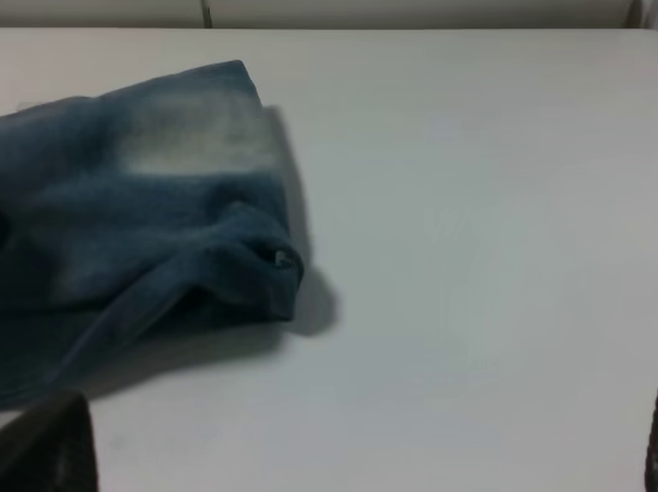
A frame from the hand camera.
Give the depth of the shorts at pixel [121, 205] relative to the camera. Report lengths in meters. approximately 0.498 m
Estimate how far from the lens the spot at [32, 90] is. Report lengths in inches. approximately 24.5 in
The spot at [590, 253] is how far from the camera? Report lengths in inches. approximately 19.8 in
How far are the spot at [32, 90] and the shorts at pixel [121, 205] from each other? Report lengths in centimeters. approximately 19.2 cm
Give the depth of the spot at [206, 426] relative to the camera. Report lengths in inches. approximately 16.5 in
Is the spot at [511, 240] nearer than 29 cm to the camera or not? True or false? false
